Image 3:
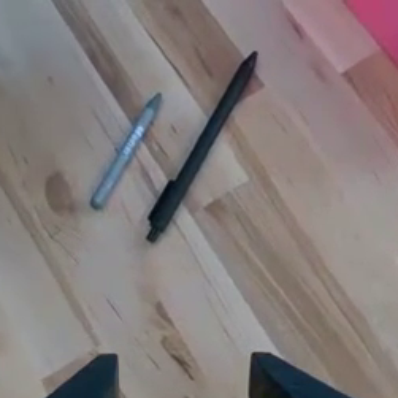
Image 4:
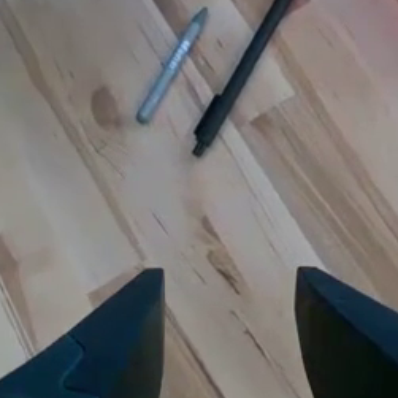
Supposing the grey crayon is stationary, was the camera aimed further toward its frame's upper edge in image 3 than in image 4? yes
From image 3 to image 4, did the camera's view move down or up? down
